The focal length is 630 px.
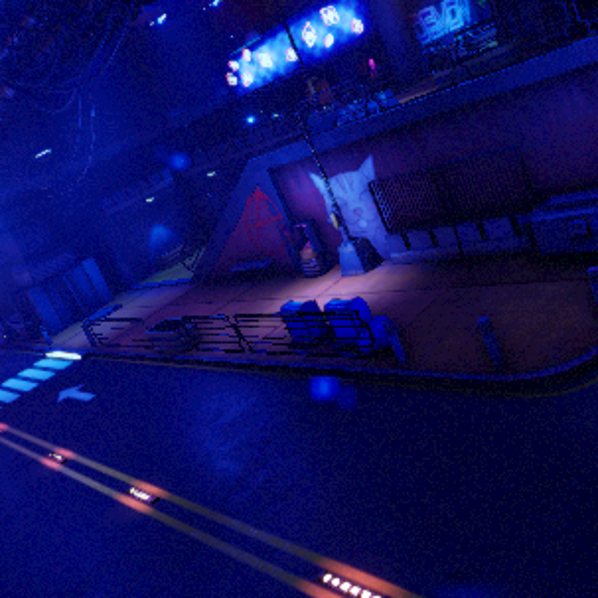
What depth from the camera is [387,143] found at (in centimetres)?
1916

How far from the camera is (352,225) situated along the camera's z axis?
21863mm

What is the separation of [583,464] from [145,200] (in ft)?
100

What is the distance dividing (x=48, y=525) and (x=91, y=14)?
1367 centimetres

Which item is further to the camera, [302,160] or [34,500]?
[302,160]

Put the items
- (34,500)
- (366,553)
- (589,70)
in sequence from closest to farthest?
(366,553), (589,70), (34,500)

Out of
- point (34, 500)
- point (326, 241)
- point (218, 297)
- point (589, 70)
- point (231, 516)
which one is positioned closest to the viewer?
point (231, 516)

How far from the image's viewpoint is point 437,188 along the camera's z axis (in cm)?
1825

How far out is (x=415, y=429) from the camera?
12136 millimetres

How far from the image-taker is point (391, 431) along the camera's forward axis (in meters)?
12.4

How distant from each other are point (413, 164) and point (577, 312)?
7.40 metres

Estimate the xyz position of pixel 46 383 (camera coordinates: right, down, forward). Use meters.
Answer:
(-10.39, 3.42, 25.20)

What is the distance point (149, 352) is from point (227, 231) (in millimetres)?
6439

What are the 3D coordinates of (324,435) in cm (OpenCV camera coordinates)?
(46, 273, 1318)

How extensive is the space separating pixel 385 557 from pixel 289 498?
2.62 metres

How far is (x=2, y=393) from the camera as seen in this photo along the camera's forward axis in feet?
87.1

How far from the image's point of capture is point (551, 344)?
41.4 feet

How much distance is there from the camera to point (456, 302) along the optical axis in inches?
632

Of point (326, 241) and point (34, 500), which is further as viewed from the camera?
point (326, 241)

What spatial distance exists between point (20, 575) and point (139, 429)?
16.5 ft

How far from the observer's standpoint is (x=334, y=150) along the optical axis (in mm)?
20653

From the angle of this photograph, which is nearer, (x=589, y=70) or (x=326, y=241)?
(x=589, y=70)

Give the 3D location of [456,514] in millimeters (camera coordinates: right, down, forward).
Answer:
(2252, 3109, 9739)
